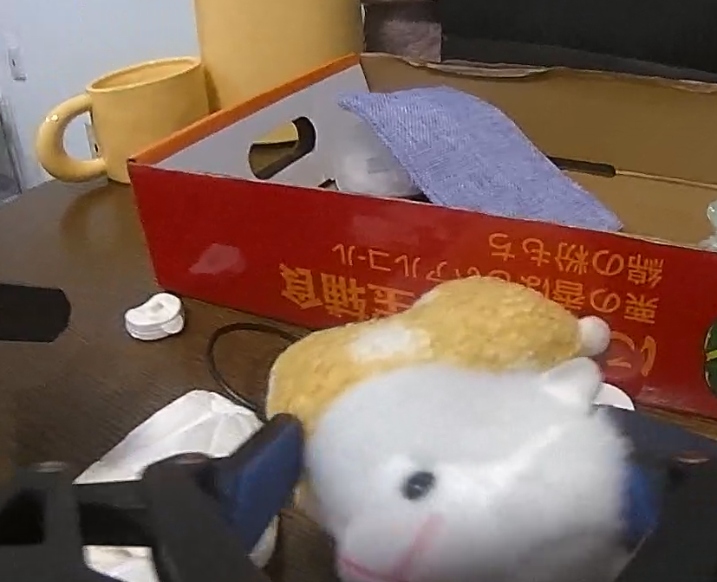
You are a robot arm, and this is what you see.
Query: From where the camera is, is the point at x=12, y=57 the more distant one compared to the point at x=204, y=40?
1) Yes 2) No
Result: 1
Query: From where the camera is, is the point at x=285, y=312 the more distant one compared to the point at x=476, y=130?
1) Yes 2) No
Result: 2
Query: Estimate how far from the lens the point at x=280, y=188 is.
1) 0.248 metres 2) 0.122 metres
Result: 1
Query: Find out if the point at x=349, y=446 is farther than 0.26 metres from the camera
1) No 2) Yes
Result: 1
Query: Compute the depth of the point at x=345, y=131 in camera coordinates.
1) 0.440 metres 2) 0.273 metres
Result: 1
